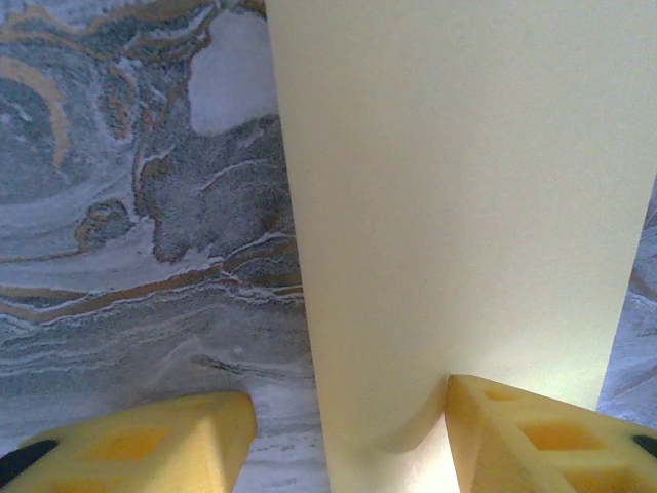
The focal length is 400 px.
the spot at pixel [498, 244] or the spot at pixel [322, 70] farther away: spot at pixel [498, 244]
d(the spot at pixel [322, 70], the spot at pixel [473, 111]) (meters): 0.029
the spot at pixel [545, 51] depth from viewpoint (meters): 0.073
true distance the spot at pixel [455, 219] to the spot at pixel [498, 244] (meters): 0.014
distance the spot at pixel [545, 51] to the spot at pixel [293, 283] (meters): 0.064
